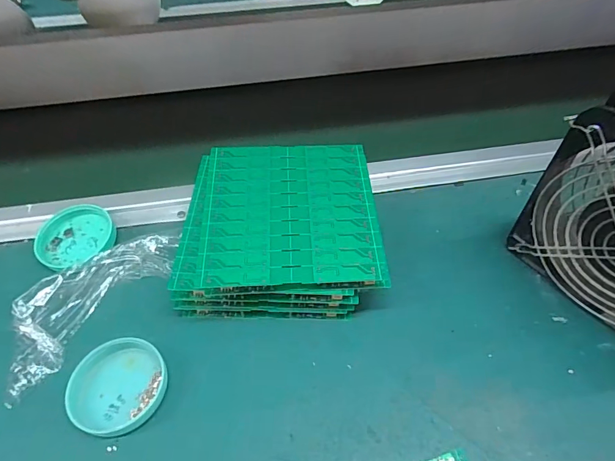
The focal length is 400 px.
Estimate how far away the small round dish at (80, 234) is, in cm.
36.4
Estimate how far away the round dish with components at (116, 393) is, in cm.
28.5
